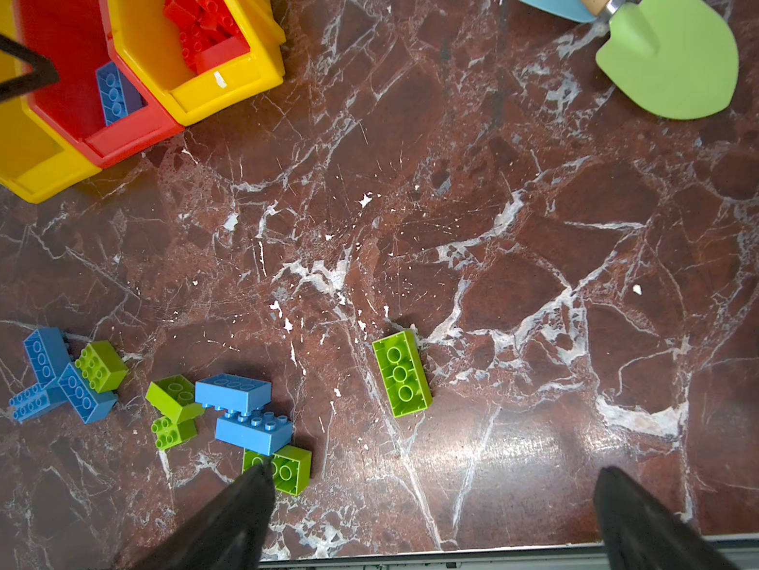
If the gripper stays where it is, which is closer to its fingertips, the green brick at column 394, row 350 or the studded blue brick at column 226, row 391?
the green brick
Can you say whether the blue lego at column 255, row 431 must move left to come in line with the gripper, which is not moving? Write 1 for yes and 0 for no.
0
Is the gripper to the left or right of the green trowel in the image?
left
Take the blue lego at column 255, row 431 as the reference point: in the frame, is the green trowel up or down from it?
up
